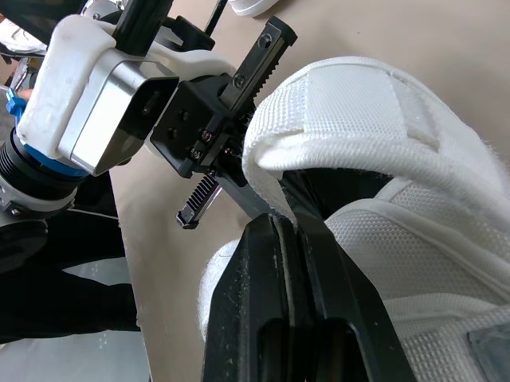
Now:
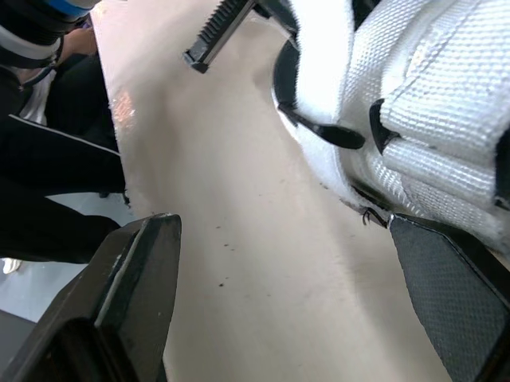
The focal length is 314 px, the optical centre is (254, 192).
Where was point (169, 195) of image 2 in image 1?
[173, 331]
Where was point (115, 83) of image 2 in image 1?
[123, 200]
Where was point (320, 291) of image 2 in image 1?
out of view
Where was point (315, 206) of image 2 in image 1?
hidden
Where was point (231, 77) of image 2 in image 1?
[221, 214]
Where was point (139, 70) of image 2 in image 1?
[143, 191]
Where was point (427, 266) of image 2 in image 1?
on the gripper
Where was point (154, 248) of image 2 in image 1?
on the gripper
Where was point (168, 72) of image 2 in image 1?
[167, 199]
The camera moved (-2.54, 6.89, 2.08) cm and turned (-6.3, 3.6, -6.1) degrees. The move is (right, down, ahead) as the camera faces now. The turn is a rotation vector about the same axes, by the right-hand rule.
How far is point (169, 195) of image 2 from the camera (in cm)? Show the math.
Match in image 1: (173, 331)
Lens distortion: small
With the camera's turn undone = (173, 331) rotated by (6.3, -3.6, 6.1) degrees = (143, 284)
Disparity in y = 284 - 195 = 89 px
Pixels from centre = 284 - 192 = 92 px
Depth = (focal length * move down - pixels from centre * move ahead) / disparity = (314 * 6.89 - 92 * 2.08) / 89 = (2163.46 - 191.36) / 89 = 1972.1 / 89 = 22.2 cm
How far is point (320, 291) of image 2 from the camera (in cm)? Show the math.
Match in image 1: out of view, so can't triangulate
Estimated depth ≈ 13.8 cm
